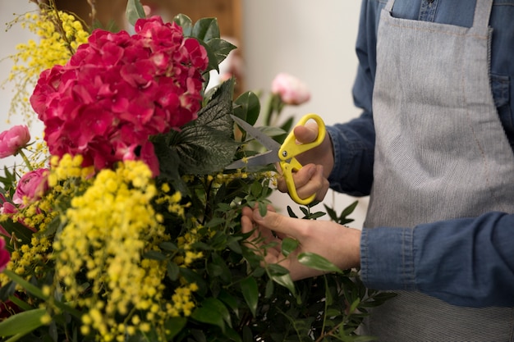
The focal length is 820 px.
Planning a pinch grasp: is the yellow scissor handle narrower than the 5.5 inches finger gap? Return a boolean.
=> true
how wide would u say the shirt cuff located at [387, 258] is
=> I'd put it at 3.4 inches.
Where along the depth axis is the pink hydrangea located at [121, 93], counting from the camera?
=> It's 37.1 inches away.
